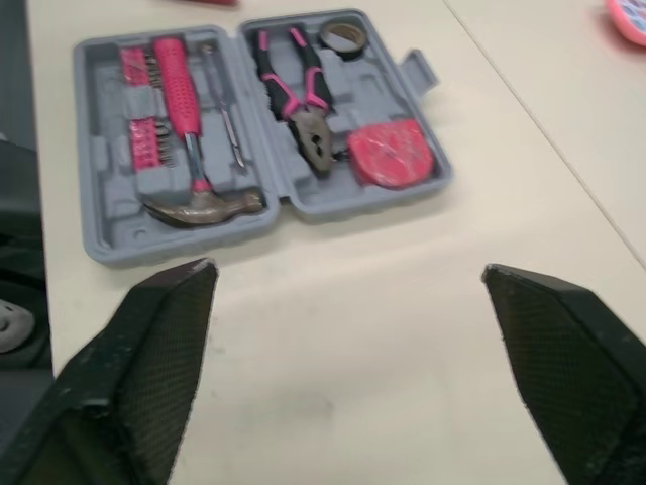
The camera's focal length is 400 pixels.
extra depth of pixel (186, 109) over pixel (267, 349) ... 48 millimeters
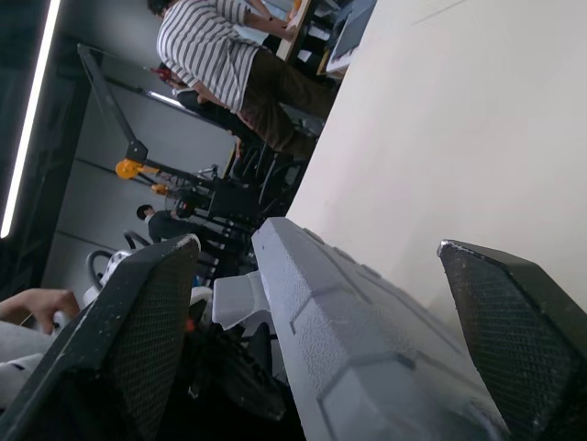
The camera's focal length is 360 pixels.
extra depth of the seated person seen at (215, 50) over pixel (350, 78) ... 910 millimeters
